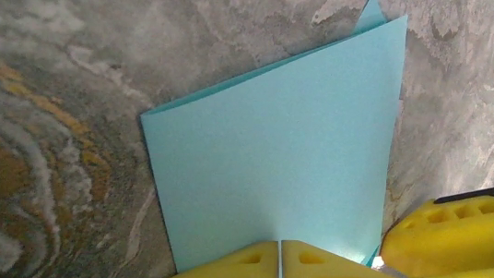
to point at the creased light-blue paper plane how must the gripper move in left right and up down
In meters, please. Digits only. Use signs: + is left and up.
(+0.001, +0.029)
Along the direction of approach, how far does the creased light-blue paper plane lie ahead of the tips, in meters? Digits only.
0.005
